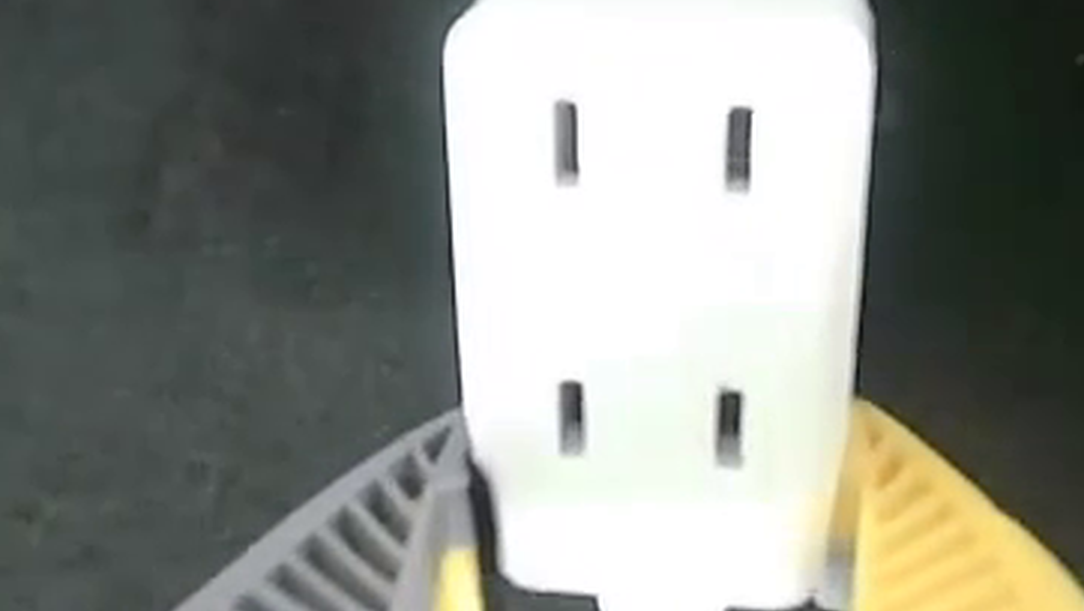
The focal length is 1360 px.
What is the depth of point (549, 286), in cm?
11.0
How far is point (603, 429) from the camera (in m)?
0.114
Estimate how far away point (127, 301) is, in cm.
15.2
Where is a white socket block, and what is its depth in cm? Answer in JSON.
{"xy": [654, 115], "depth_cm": 10.3}
